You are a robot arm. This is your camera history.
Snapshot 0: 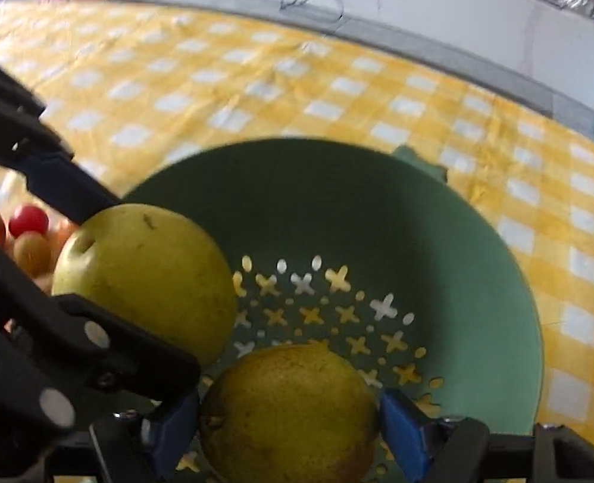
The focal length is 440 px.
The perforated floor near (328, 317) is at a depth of 0.252 metres.
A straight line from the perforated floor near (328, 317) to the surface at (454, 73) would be 1.345 metres long.
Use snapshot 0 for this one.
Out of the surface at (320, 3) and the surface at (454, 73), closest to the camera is the surface at (454, 73).
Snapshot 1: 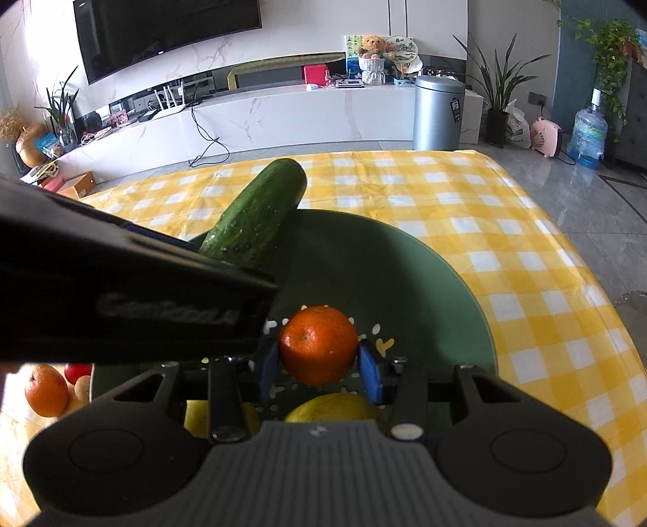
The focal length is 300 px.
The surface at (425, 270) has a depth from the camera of 0.166 metres.
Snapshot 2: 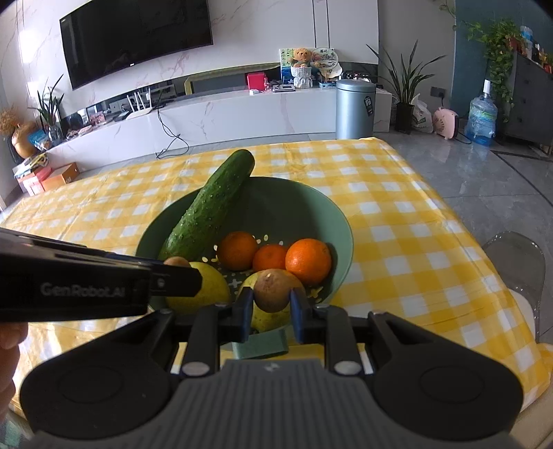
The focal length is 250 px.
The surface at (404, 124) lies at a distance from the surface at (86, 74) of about 2.494 metres.
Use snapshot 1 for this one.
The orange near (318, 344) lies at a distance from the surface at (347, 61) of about 1.796 metres.
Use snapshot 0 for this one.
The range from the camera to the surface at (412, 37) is 1.494 metres.
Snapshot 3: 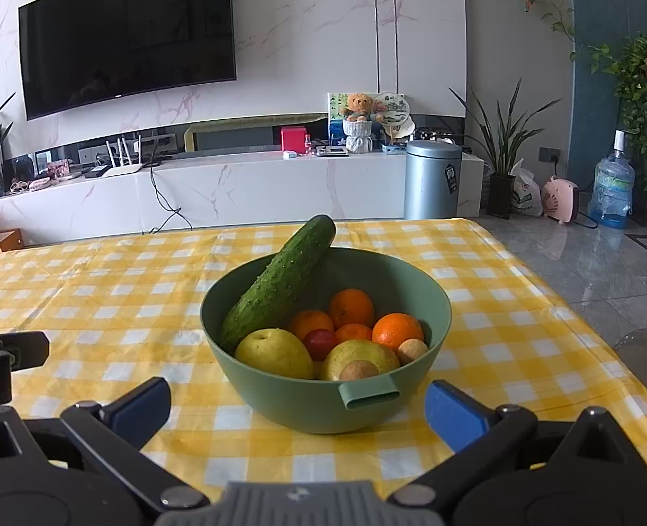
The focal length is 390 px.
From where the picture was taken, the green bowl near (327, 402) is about 0.233 metres away.
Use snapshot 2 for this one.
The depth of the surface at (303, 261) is 0.233 metres.
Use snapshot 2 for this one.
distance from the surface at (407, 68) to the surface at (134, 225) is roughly 2.116 metres
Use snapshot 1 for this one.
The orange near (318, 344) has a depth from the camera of 0.129 metres.
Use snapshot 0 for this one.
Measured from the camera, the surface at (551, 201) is 0.337 metres away.
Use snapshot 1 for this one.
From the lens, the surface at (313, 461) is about 0.047 metres away.
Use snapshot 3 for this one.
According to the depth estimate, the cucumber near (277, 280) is 0.331 metres from the camera.
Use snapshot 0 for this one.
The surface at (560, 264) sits 0.292 metres from the camera.
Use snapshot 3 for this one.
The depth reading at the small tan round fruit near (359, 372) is 0.239 metres.
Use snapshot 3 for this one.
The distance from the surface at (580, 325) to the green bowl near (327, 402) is 0.345 metres.
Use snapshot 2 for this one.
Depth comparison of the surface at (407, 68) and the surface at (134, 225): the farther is the surface at (407, 68).
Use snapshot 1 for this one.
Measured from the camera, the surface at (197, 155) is 1.573 metres away.
